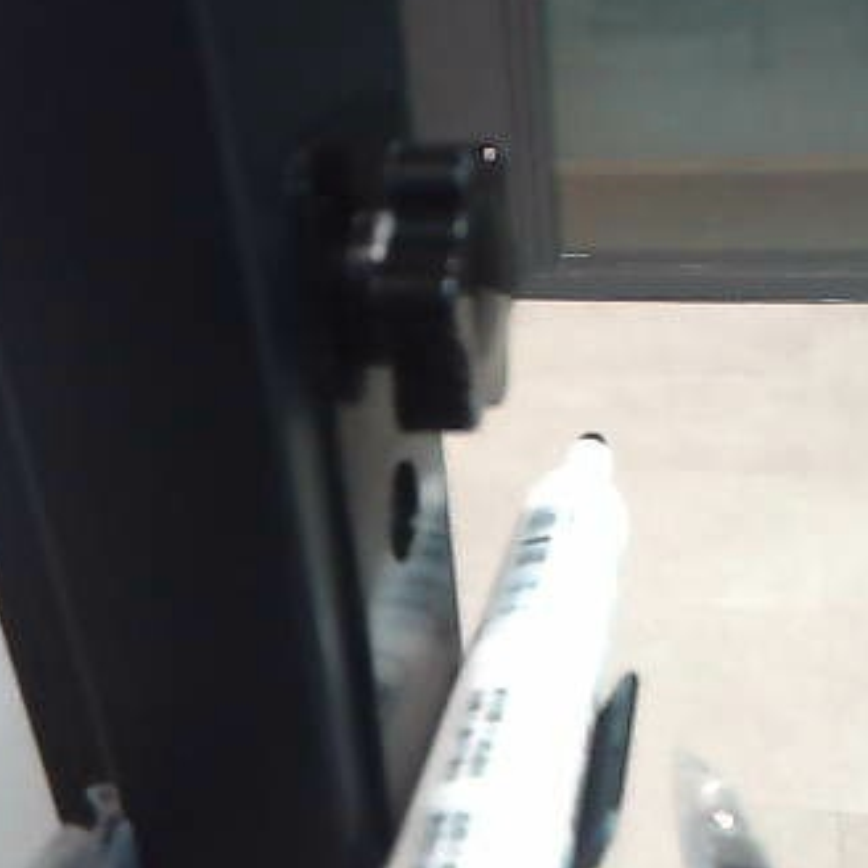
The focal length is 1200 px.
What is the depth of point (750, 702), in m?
1.354
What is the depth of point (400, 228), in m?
0.091
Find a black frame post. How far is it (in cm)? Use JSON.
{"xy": [115, 340], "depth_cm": 8.4}
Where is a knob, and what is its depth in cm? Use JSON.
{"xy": [414, 271], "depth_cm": 9.0}
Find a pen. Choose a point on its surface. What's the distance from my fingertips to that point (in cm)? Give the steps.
Where the fingertips would meet: at (413, 830), depth ~ 9.6 cm
Pen: at (504, 752), depth ~ 11.6 cm
Ahead = object depth - fingertip depth = 11.6 - 9.6 = 2.0 cm
Right of the fingertips ~ 0.7 cm
Down from the fingertips ~ 0.0 cm
Total distance = sqrt(ahead**2 + right**2 + down**2) = sqrt(2.0**2 + 0.7**2 + 0.0**2) = 2.1 cm
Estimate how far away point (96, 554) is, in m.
0.093
